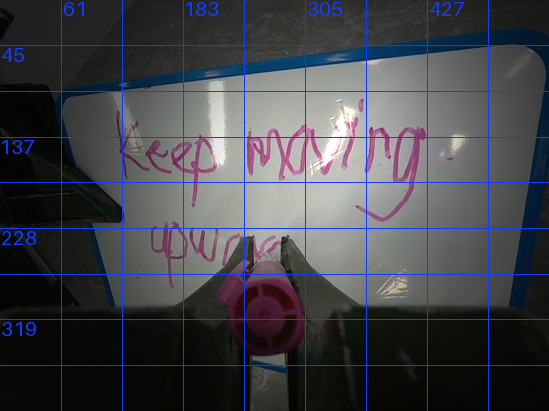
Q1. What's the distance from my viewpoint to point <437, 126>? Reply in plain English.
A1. Point <437, 126> has a depth from the camera of 6.2 inches.

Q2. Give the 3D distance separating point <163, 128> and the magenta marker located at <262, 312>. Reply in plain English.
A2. The distance separating point <163, 128> and the magenta marker located at <262, 312> is roughly 6.9 inches.

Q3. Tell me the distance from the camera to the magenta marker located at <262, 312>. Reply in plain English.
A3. The estimated depth of the magenta marker located at <262, 312> from the camera is 2.9 inches.

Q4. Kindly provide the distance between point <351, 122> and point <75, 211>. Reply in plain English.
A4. As the crow flies, point <351, 122> to point <75, 211> is 8.5 inches.

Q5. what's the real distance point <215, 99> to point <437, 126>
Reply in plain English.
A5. Measured point to point, point <215, 99> and point <437, 126> are 4.8 inches apart.

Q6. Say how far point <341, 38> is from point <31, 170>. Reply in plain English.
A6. Point <341, 38> and point <31, 170> are 12.8 inches apart.

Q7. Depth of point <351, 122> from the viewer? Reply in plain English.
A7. The range from the camera to point <351, 122> is 6.8 inches.

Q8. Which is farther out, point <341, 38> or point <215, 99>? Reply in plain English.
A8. Comparing point <215, 99> and point <341, 38>, the more distant object is point <341, 38>.

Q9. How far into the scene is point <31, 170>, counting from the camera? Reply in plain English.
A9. Point <31, 170> lies at roughly 9.6 inches from the camera.

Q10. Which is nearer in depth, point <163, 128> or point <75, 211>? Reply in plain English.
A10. Between point <163, 128> and point <75, 211>, the one more in the foreground is point <163, 128>.

